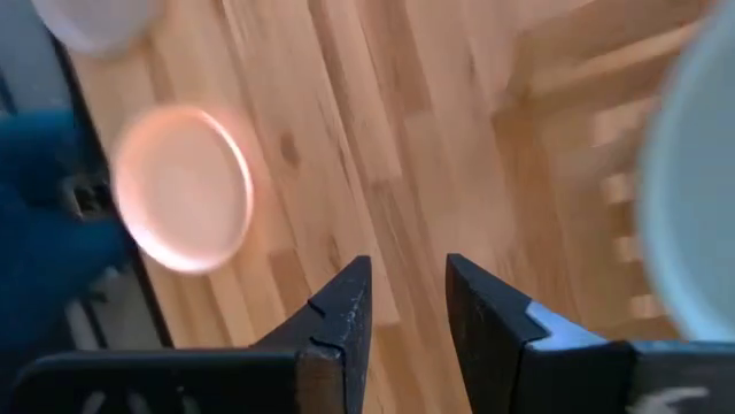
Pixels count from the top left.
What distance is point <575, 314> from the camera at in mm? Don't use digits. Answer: three hundred thirty-three millimetres
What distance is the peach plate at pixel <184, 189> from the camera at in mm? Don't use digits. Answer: four hundred thirty-three millimetres
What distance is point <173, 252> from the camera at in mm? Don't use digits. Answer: four hundred fifty millimetres
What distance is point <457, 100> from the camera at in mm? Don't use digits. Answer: three hundred twenty-nine millimetres
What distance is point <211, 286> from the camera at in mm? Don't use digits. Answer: four hundred forty-nine millimetres
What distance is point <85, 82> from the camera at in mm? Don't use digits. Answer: four hundred fifty-two millimetres
